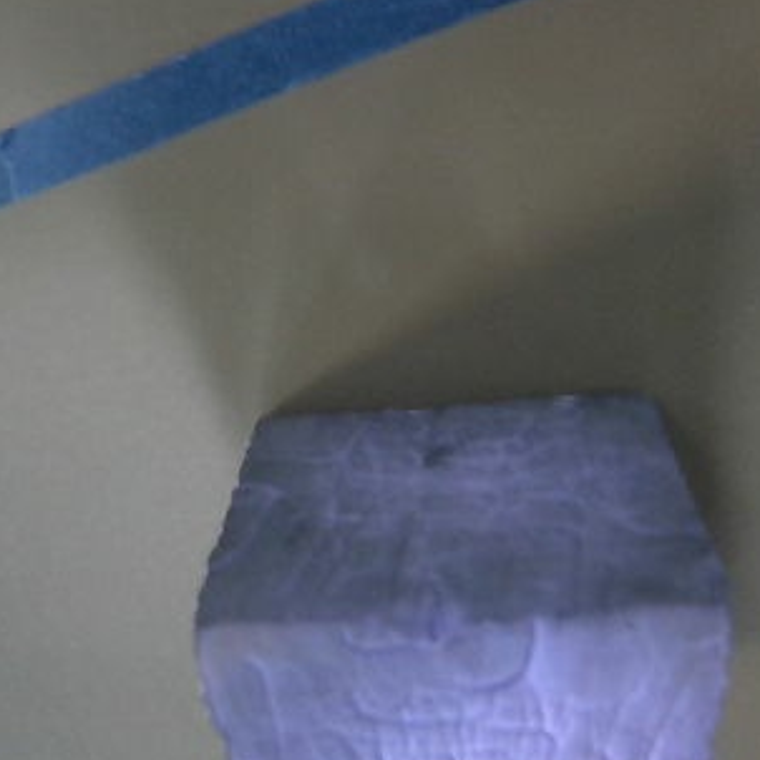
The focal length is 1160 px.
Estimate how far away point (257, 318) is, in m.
0.18
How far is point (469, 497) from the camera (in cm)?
15.5
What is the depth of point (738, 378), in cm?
17.8
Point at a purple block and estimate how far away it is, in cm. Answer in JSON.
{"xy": [466, 693], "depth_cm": 13.4}
